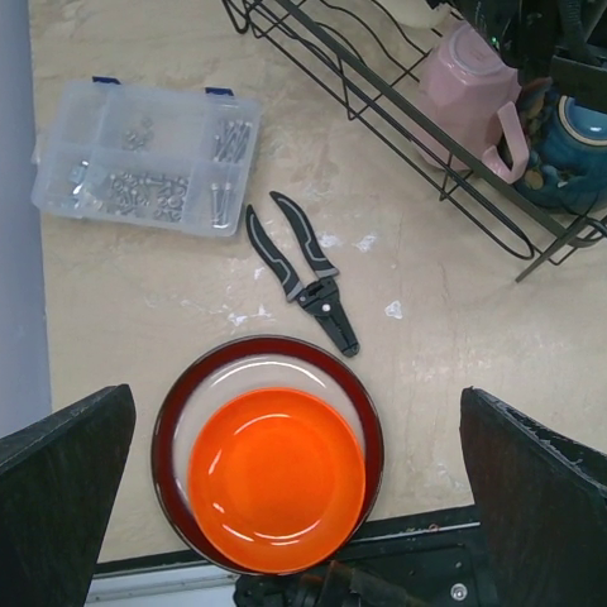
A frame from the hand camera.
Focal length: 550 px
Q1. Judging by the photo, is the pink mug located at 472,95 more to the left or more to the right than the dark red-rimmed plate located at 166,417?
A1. right

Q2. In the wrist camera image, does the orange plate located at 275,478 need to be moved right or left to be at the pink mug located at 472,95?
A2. right

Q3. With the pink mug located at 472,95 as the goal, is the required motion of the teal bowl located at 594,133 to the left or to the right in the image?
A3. left

